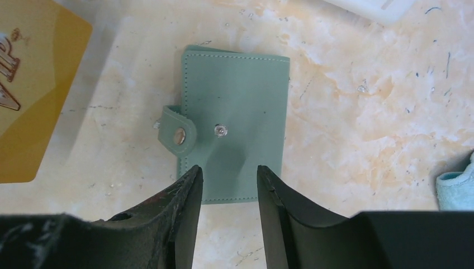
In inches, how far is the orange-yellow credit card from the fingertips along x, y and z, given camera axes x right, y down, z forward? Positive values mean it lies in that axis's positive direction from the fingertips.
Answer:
(-3.1, -2.6, -1.8)
